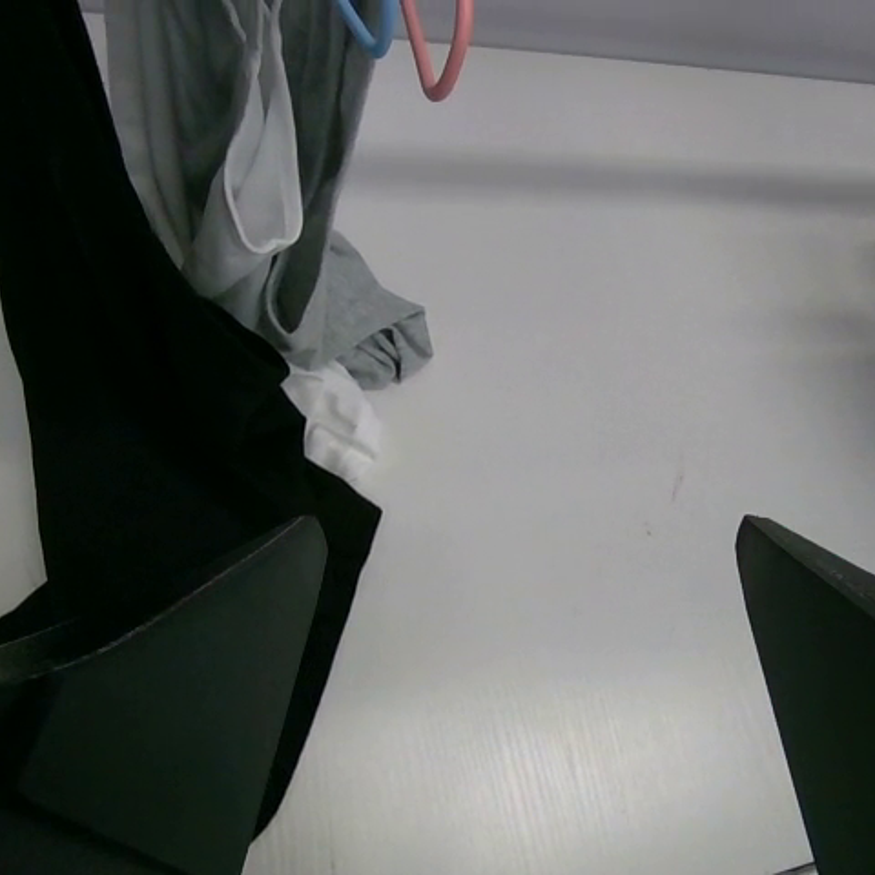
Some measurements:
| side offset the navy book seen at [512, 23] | Can't see any navy book |
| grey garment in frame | Yes |
